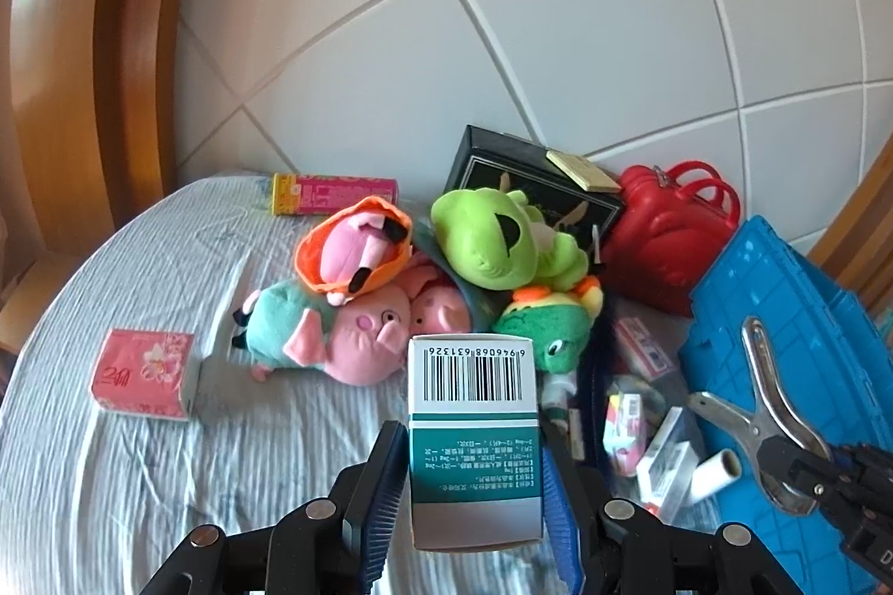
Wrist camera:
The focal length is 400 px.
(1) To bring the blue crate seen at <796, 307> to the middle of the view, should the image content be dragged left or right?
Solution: left
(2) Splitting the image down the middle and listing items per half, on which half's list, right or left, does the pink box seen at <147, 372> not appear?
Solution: right
